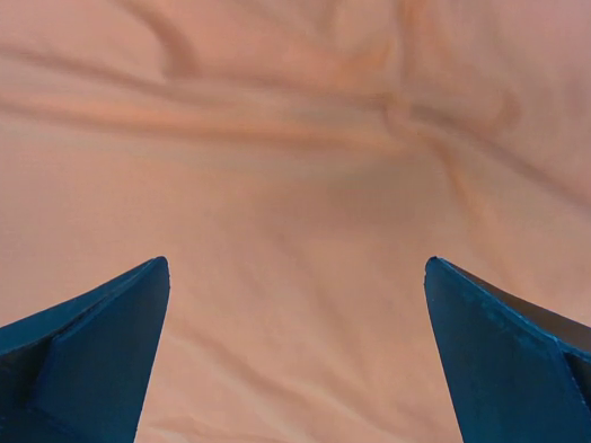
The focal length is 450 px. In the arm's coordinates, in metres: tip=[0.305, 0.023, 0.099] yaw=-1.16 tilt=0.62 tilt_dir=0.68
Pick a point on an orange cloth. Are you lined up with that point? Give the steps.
Orange cloth: pixel (292, 116)
Going straight down, the gripper lands at: (329, 202)
Offset right in the picture ≈ -0.019 m
Offset up in the picture ≈ 0.044 m
Picture right, in the arm's axes = (cos(yaw), sin(yaw)) = (cos(-1.16), sin(-1.16)) = (0.399, -0.917)
Picture up, in the arm's axes = (-sin(yaw), cos(yaw)) = (0.917, 0.399)
Move = offset right × picture right + offset up × picture up = -0.019 × (0.399, -0.917) + 0.044 × (0.917, 0.399) = (0.033, 0.035) m
New position = tip + move = (0.305, 0.023) + (0.033, 0.035) = (0.338, 0.058) m
Distance to move = √(0.033² + 0.035²) = 0.048 m
Lined up (within 0.02 m)? 0.048 ≥ 0.02, so no
